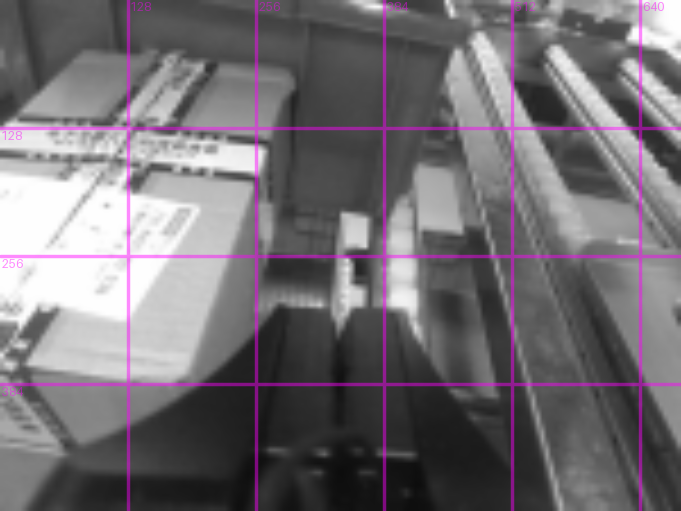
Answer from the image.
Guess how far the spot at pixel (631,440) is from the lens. Around 31.9 cm
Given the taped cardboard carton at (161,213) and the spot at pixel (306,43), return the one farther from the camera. The spot at pixel (306,43)
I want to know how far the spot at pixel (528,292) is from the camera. Around 39.1 cm
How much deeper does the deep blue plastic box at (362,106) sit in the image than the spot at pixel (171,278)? Around 16.2 cm
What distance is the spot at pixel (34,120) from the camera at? Around 29.7 cm
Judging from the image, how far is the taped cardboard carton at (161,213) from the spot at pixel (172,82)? Around 12.4 cm
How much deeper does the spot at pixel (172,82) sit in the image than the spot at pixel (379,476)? Around 26.8 cm
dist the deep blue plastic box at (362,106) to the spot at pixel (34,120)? Around 21.1 cm
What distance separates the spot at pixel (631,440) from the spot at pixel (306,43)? Around 31.9 cm
